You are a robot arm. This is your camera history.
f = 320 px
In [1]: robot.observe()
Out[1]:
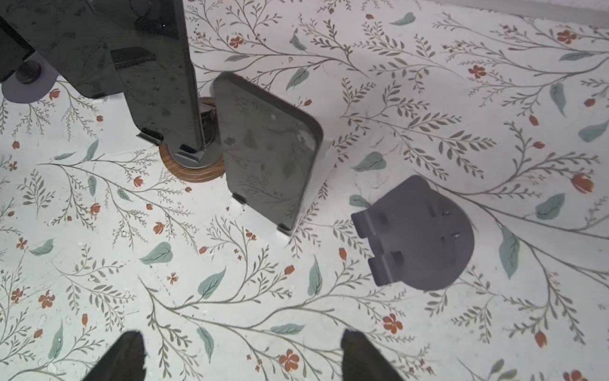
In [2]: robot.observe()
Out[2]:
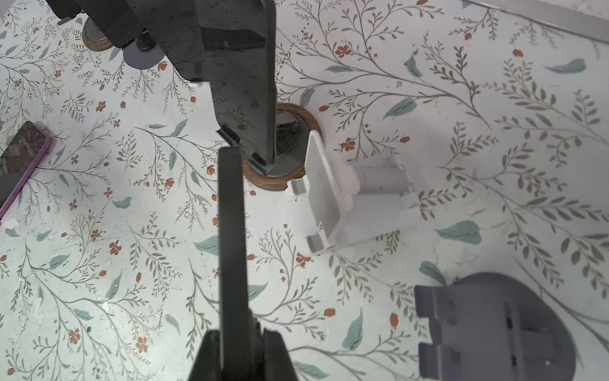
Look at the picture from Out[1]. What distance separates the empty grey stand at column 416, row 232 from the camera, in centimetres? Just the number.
23.3
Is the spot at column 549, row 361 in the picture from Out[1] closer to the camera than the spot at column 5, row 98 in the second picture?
Yes.
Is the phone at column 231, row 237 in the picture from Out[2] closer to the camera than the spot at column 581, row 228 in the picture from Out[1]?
Yes.
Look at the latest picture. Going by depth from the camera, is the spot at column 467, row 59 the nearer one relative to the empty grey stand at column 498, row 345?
No.
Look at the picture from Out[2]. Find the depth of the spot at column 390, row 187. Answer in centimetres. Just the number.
27.3
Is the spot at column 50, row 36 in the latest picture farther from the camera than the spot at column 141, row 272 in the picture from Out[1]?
Yes.
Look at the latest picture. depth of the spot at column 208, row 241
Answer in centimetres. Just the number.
32.2
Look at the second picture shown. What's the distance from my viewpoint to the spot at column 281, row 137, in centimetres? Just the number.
32.7
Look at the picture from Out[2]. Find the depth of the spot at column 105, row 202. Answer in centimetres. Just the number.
35.4
